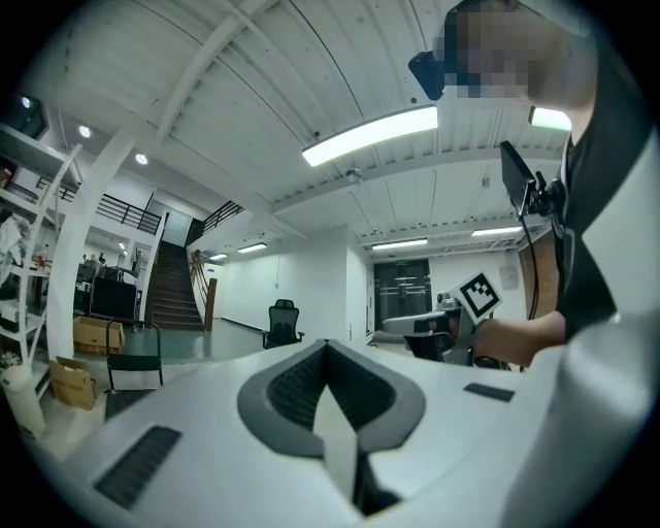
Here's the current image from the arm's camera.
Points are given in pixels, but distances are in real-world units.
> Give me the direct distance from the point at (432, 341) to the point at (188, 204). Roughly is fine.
964 cm
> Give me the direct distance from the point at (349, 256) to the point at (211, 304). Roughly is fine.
341 cm
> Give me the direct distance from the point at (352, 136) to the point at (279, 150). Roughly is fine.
99 cm
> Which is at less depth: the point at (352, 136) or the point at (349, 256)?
the point at (352, 136)
